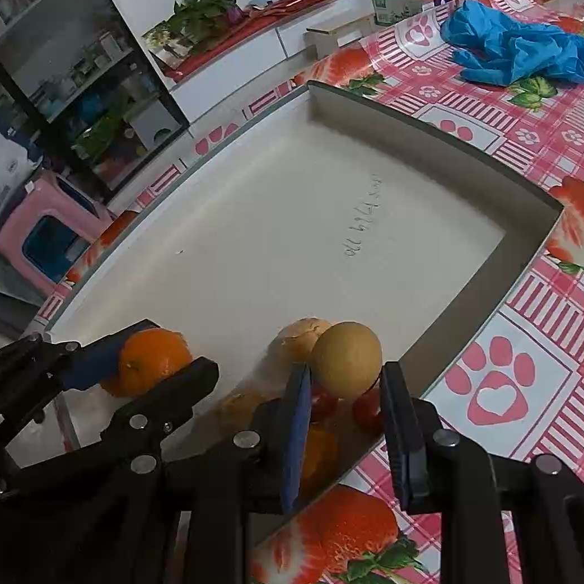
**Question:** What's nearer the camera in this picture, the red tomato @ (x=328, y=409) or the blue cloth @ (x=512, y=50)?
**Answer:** the red tomato

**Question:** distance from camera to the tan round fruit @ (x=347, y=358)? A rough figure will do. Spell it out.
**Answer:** eleven centimetres

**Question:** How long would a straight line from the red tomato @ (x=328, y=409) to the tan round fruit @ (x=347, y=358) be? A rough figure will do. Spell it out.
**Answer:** five centimetres

